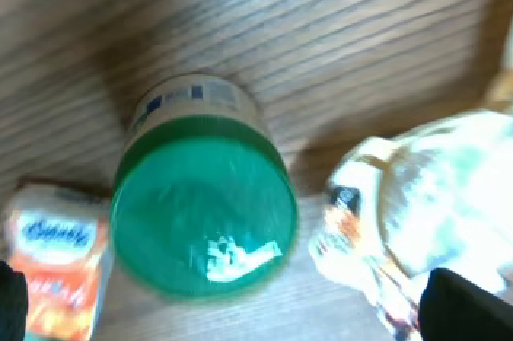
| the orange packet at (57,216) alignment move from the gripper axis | left 0.07 m / down 0.06 m |
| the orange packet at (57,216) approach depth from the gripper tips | 0.11 m |
